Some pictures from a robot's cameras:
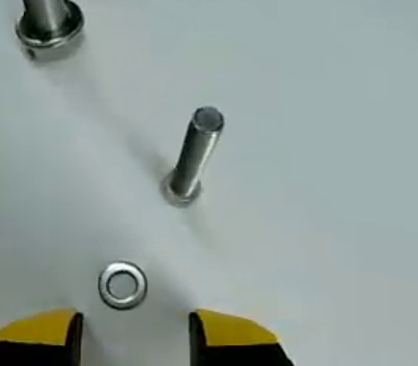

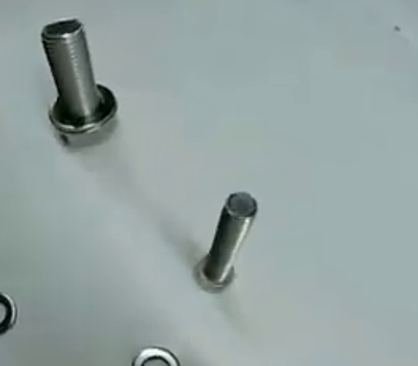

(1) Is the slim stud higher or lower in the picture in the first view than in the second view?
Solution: Higher
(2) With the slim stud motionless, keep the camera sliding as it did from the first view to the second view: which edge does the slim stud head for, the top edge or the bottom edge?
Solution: The bottom edge
